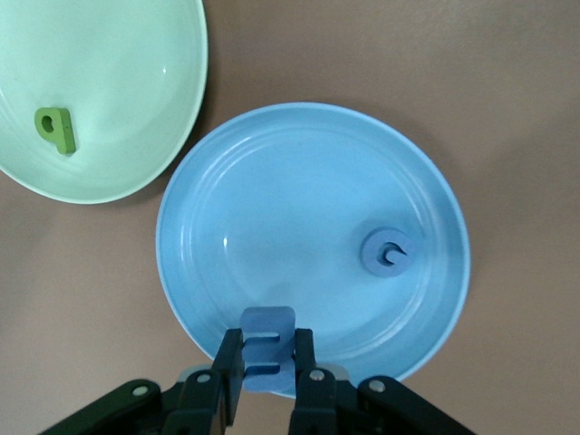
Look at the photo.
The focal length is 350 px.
From this vantage point, how far off is the blue letter near column 268, row 350, in m? Tell me briefly.
Its depth is about 0.150 m.
How distant is the blue letter near column 268, row 350 from the blue plate near column 272, row 200, in m? Tell me briefly.
Roughly 0.112 m.
Depth estimate for the blue plate near column 272, row 200, please. Measure in m. Tell me briefly.
It's roughly 0.238 m from the lens.
Length of the straight line joining pixel column 52, row 15 and pixel column 229, row 105, in m? Tell me briefly.
~0.134 m
I'd like the distance from the camera to pixel column 514, row 300. Measure in m. Tell me briefly.
It's about 0.226 m away.
Can you tell how far pixel column 394, row 245 is from the camera, in m? Tell me briefly.
Roughly 0.225 m.
